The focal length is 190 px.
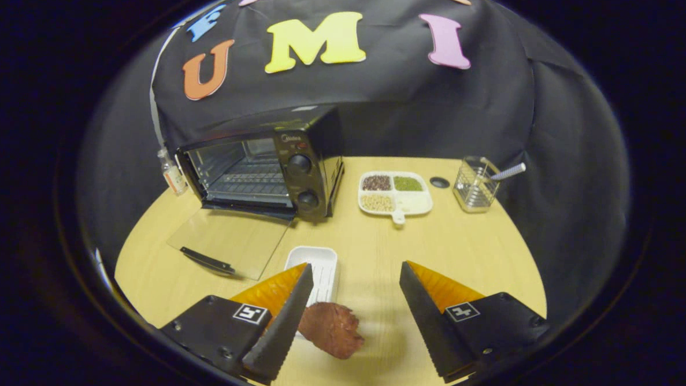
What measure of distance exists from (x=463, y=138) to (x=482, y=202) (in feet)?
1.289

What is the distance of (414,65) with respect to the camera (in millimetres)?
429

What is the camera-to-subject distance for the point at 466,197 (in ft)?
1.082

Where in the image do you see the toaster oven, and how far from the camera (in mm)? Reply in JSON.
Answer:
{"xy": [265, 167], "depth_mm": 480}

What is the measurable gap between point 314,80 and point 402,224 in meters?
0.573

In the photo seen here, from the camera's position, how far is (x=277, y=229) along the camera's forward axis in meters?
0.348

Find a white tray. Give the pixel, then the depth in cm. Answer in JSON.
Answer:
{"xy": [323, 265], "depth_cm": 26.0}

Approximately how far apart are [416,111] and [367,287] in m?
0.604

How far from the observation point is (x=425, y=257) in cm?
26.1

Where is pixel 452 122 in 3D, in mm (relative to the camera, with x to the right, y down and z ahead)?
(389, -295, 536)

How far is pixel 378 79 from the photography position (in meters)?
0.487

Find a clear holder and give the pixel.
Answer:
(475, 185)

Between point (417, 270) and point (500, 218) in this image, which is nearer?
point (417, 270)

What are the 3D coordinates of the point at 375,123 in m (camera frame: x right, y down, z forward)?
(0.106, -0.271, 0.582)

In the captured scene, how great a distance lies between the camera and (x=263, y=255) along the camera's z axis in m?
0.289

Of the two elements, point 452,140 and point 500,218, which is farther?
point 452,140

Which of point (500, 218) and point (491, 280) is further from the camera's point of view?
point (500, 218)

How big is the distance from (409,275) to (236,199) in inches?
15.49

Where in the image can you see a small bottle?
(171, 175)

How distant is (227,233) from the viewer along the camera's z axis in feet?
1.103

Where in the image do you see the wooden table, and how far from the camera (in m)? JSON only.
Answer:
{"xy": [386, 248], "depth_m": 0.289}

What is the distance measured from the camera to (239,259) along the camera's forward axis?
27.9 cm
